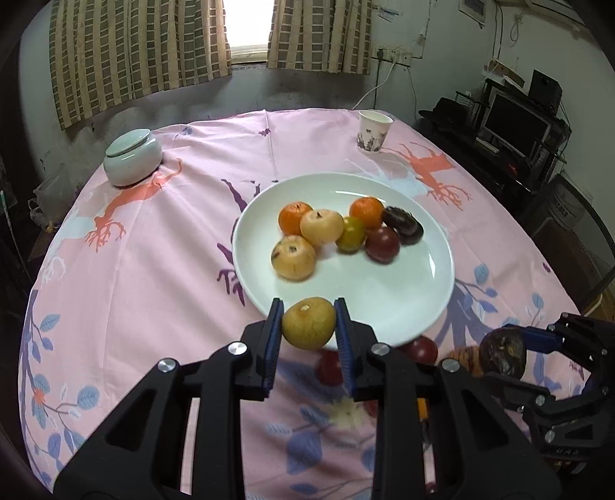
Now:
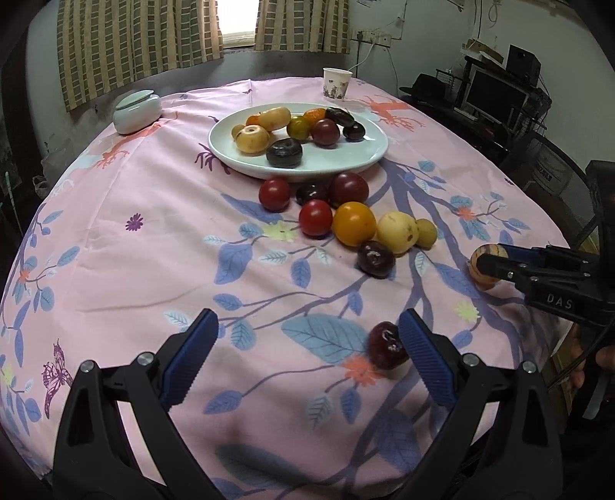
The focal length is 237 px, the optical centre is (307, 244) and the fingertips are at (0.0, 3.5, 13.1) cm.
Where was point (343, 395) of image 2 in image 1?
out of view
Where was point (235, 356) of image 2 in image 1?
out of view
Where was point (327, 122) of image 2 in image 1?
[387, 232]
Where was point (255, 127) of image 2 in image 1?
[297, 243]
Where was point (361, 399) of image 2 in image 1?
out of view
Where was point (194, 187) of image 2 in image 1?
[223, 333]
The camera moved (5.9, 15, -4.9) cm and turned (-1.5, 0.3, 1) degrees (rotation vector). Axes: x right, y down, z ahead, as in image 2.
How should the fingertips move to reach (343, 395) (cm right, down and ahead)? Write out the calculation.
Same point in image 1: out of view, so can't triangulate
Depth by eye ≈ 11.6 cm
Right of the camera ≈ 2.1 cm
Down from the camera ≈ 8.8 cm
From the fingertips = (right, down, depth) − fingertips = (2.1, 8.8, 11.6) − (0.0, 3.5, 13.1) = (2.1, 5.3, -1.5) cm
Between the fingers? no
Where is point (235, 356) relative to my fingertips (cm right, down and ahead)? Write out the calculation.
Same point in image 1: out of view, so can't triangulate
Depth by eye ≈ 13.7 cm
Right of the camera ≈ -4.7 cm
Down from the camera ≈ 7.3 cm
From the fingertips = (right, down, depth) − fingertips = (-4.7, 7.3, 13.7) − (0.0, 3.5, 13.1) = (-4.7, 3.8, 0.6) cm
Between the fingers? no
